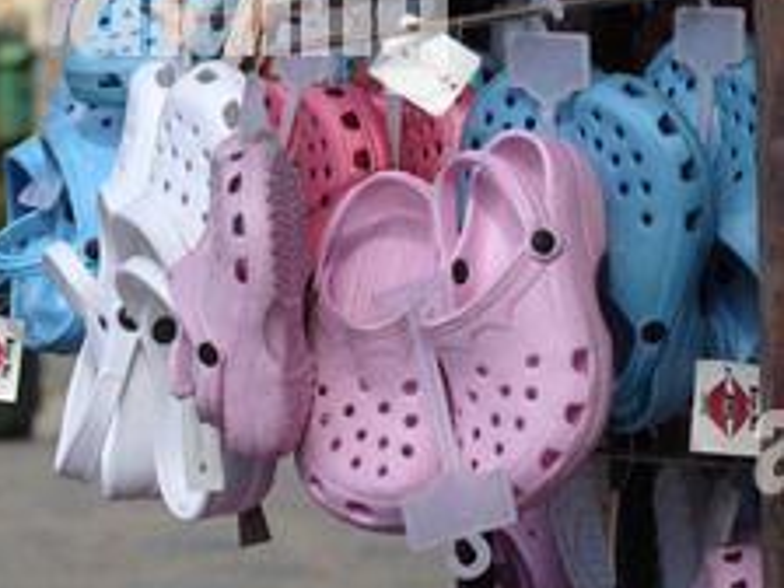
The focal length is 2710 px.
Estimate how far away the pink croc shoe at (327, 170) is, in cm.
199.6
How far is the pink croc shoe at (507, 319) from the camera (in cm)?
177.6
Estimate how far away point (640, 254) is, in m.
1.805
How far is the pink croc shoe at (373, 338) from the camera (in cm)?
184.3
